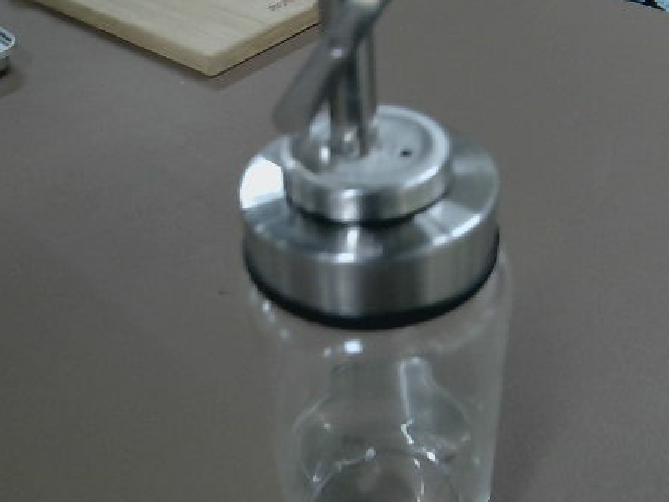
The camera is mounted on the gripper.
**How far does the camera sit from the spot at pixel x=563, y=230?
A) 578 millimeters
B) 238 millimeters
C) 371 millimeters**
C

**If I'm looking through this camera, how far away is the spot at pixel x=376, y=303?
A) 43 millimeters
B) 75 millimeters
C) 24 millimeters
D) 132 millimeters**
D

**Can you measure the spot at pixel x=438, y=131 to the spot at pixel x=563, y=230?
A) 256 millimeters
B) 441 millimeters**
A

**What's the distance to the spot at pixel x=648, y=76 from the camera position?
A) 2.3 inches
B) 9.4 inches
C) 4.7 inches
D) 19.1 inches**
D

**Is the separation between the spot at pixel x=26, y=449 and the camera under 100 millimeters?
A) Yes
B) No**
B

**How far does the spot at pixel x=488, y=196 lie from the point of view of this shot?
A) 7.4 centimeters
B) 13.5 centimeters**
B

